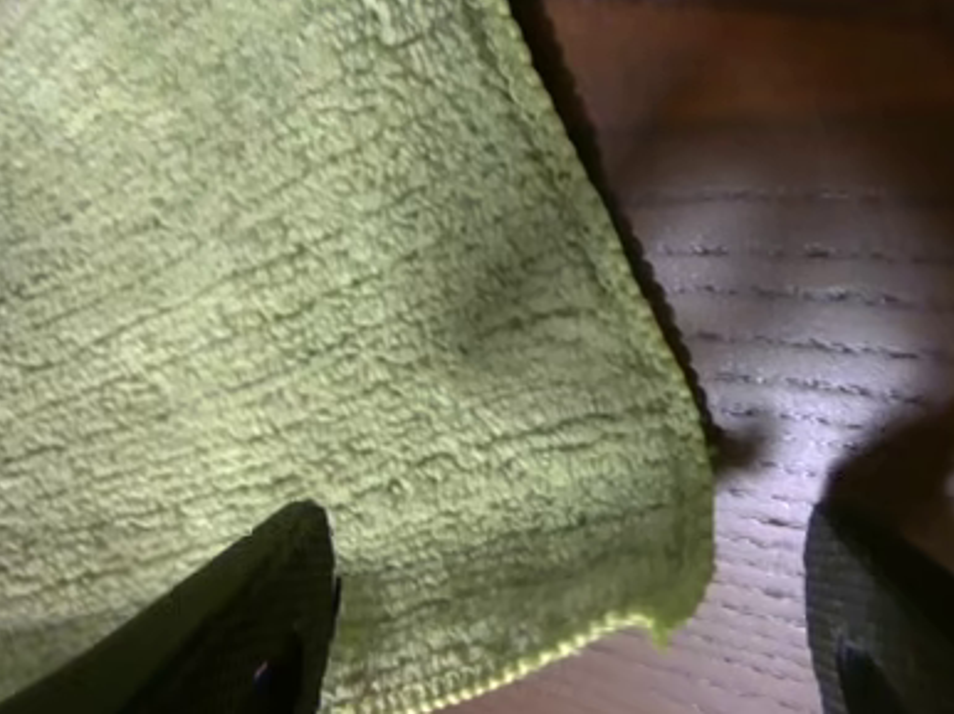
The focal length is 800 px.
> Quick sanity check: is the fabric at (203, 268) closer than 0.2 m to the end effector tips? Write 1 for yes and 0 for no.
1
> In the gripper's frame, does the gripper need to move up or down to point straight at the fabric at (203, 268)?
up
